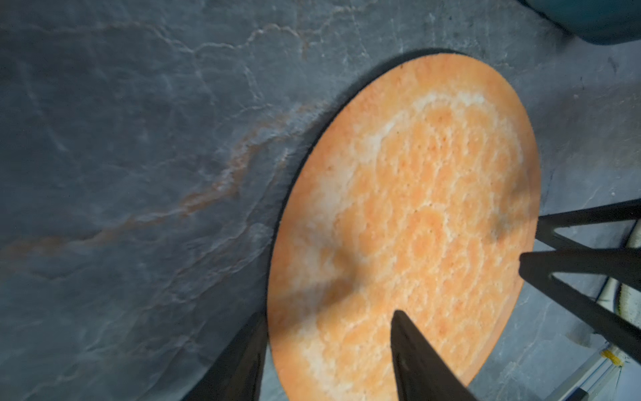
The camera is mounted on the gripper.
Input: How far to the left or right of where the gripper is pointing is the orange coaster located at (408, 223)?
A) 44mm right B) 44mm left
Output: A) 44mm right
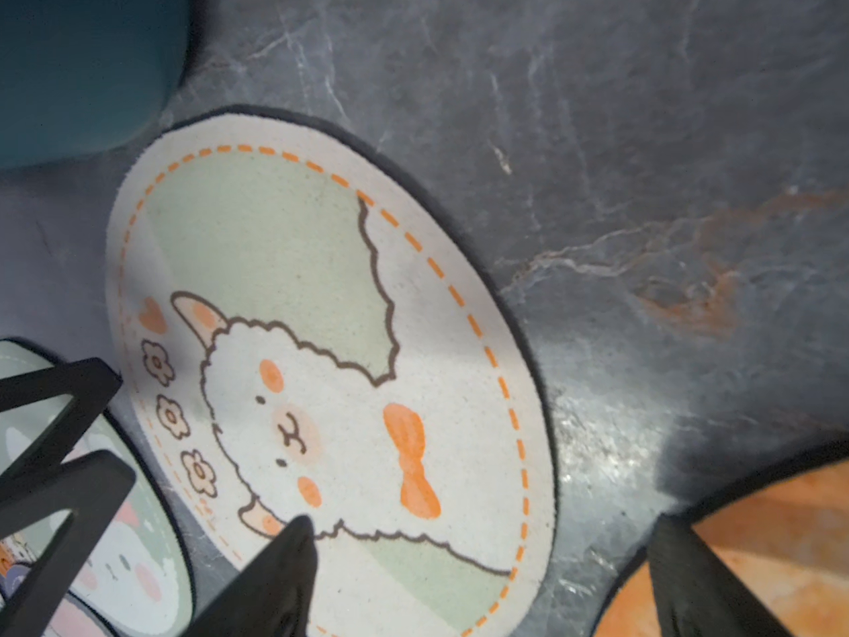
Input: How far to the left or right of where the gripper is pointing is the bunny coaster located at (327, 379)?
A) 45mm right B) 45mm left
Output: B) 45mm left
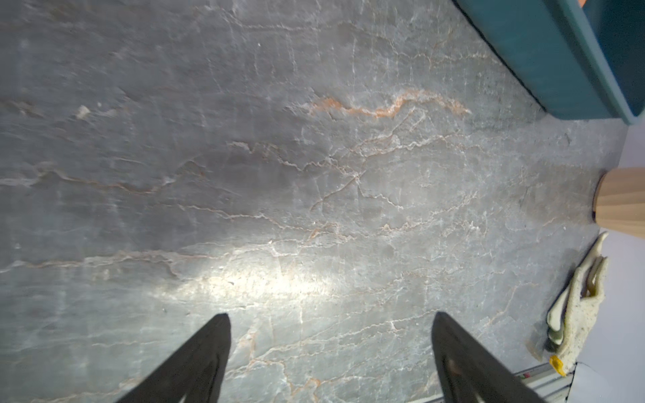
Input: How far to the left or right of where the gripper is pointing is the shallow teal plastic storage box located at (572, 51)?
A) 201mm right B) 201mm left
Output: A) 201mm right
